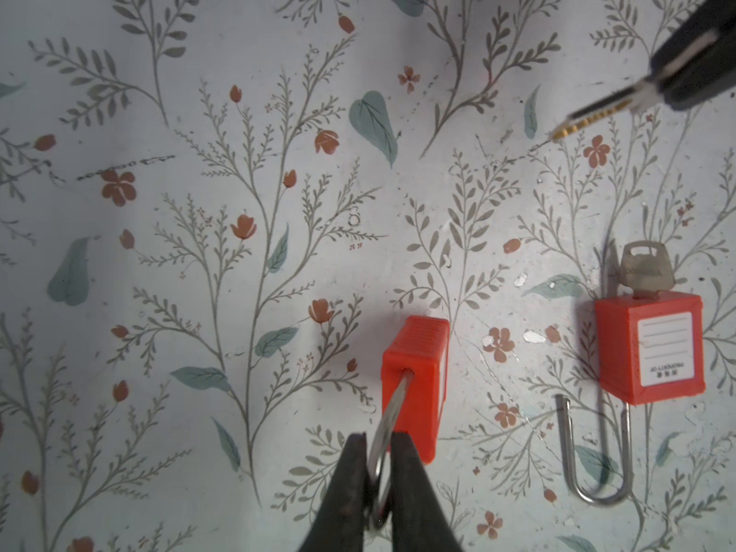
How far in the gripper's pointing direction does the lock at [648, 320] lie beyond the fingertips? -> Approximately 2.2 in.
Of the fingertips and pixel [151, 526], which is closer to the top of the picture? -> The fingertips.
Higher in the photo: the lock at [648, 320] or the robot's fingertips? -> The lock at [648, 320].
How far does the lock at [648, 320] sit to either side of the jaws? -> Right 5.0 in.
